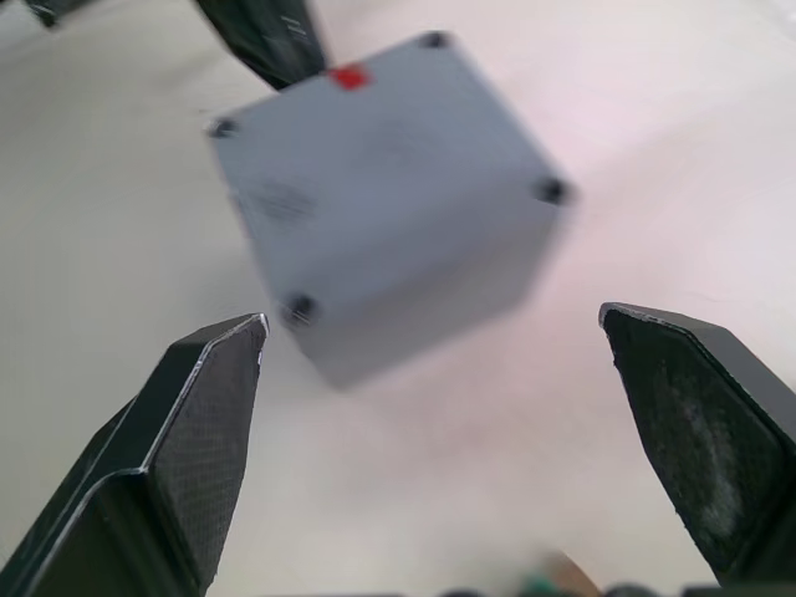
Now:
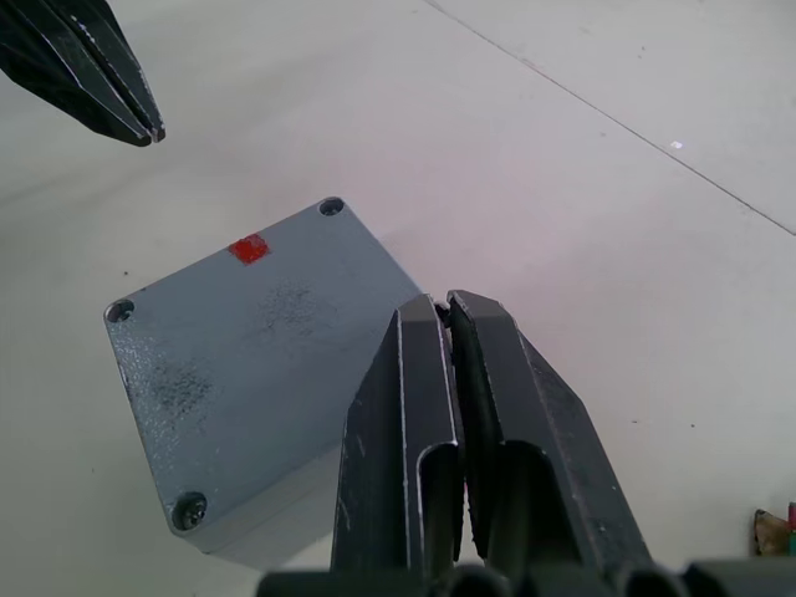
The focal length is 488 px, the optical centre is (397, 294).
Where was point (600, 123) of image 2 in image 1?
out of view
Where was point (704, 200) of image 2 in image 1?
out of view
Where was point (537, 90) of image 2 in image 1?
out of view
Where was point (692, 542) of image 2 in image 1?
hidden
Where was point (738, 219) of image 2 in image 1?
out of view
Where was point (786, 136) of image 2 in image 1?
out of view
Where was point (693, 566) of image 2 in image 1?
on the gripper
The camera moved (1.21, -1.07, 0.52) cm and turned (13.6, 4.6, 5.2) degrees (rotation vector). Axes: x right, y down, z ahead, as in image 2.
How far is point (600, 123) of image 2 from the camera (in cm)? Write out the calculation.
In image 1: out of view, so can't triangulate
Depth ≈ 26.8 cm
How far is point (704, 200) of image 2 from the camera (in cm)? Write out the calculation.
In image 1: out of view, so can't triangulate
Depth ≈ 23.0 cm
